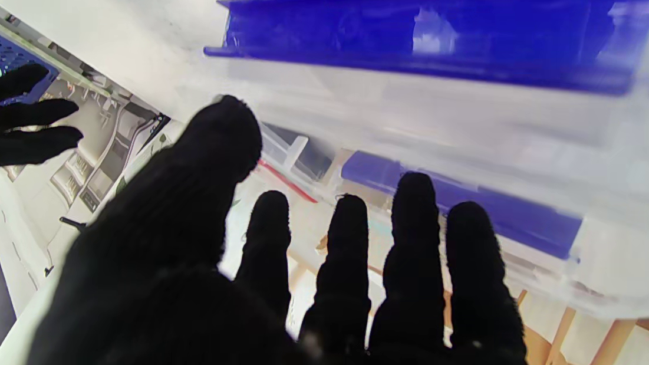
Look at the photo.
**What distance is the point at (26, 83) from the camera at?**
About 28cm.

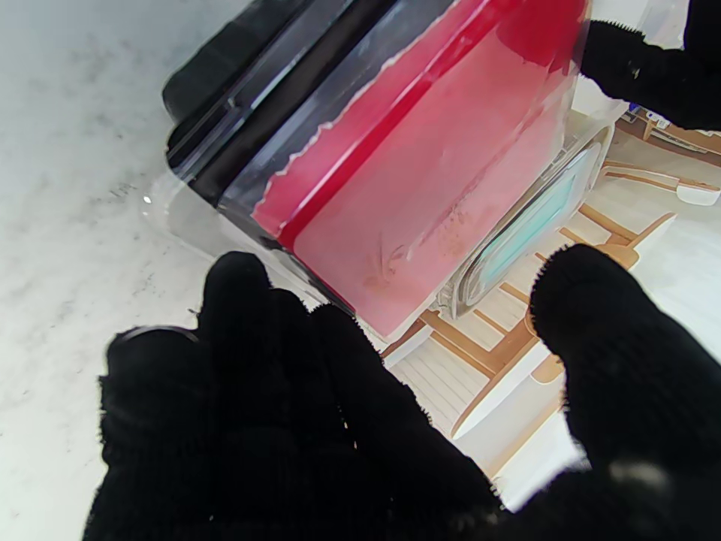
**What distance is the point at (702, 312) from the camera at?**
About 45cm.

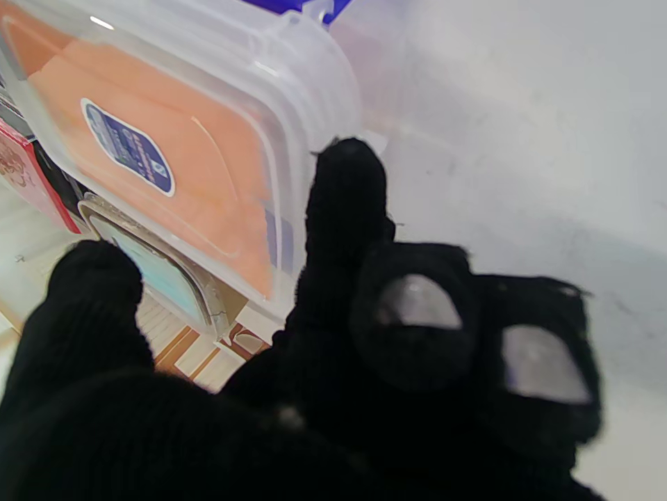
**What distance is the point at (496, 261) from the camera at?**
About 19cm.

